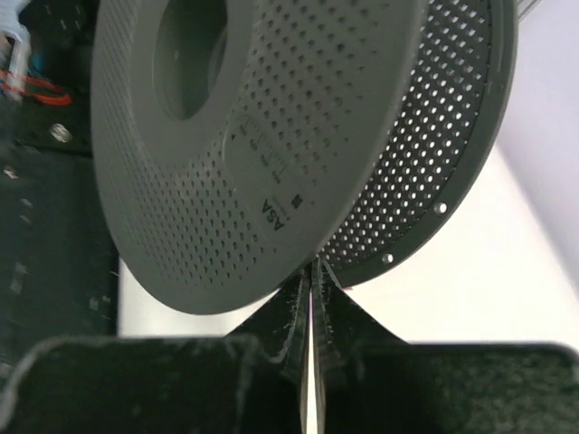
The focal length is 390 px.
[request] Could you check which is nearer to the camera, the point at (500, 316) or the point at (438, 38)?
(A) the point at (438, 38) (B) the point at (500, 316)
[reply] A
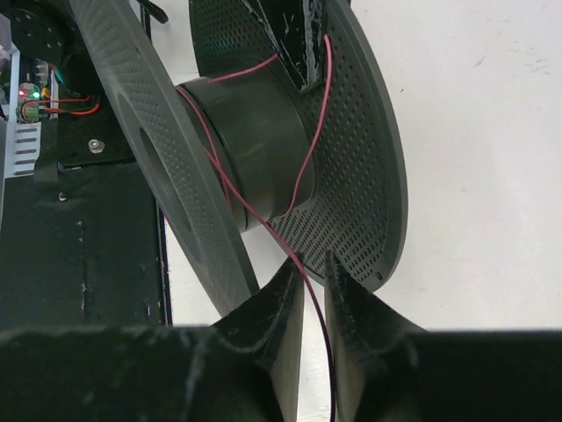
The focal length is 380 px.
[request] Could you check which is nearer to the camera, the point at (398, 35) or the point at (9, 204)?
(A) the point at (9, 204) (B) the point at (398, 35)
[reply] A
